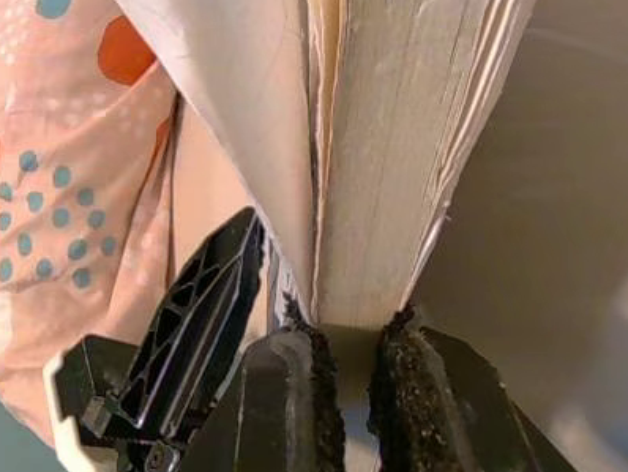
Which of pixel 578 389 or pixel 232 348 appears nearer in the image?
pixel 578 389

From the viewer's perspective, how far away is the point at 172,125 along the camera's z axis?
524mm

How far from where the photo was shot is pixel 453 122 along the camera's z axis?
0.081m

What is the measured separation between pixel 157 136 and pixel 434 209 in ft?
1.483

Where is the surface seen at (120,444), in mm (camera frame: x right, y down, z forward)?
(-63, 68, 203)

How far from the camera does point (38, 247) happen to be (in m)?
0.499

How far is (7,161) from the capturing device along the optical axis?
48.0 cm

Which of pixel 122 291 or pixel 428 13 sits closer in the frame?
pixel 428 13

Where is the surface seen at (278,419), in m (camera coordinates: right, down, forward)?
(-0.004, 0.020, 0.068)

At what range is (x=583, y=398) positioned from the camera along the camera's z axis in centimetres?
13.8

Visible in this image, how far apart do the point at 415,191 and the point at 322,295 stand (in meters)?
0.019

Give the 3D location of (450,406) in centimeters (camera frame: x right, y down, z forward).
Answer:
(1.5, 1.9, 7.0)

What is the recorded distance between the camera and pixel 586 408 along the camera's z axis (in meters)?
0.137

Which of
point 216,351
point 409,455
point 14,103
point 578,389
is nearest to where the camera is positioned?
point 409,455

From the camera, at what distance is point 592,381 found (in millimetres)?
137

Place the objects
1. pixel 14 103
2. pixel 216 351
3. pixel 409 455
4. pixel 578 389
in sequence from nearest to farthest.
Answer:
1. pixel 409 455
2. pixel 578 389
3. pixel 216 351
4. pixel 14 103

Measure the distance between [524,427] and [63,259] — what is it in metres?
0.489

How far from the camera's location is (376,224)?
8.4 cm

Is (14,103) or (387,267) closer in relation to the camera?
(387,267)

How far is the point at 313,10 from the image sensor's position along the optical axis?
0.080 meters

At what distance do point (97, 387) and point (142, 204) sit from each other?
1.009ft

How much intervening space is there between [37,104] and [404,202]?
0.441m
